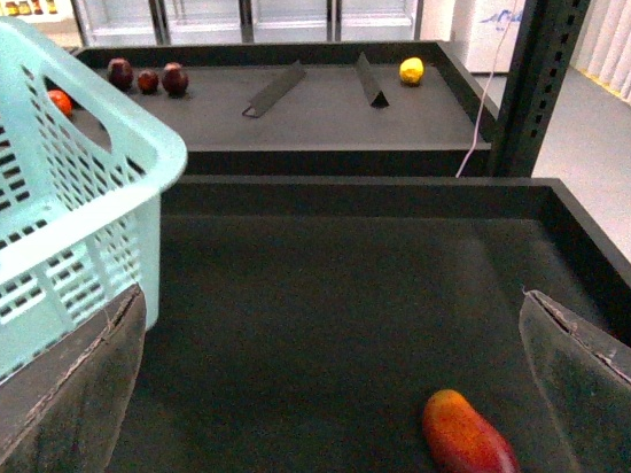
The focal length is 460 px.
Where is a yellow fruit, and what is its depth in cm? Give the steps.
Pixel: (411, 71)
Edge pixels: (411, 57), (411, 86)
Apparent size = 86 - 57 = 29 px
Actual size ~ 8.2 cm
Distance = focal length * actual size / apparent size = 460 * 8.2 / 29 = 130.1 cm
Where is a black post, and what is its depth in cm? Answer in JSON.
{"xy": [553, 36], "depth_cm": 65.1}
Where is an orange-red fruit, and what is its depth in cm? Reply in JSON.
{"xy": [468, 434], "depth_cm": 43.4}
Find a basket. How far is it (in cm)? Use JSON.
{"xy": [43, 209], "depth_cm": 51.5}
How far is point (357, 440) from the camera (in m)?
0.47
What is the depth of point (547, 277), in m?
0.68
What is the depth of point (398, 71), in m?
1.45
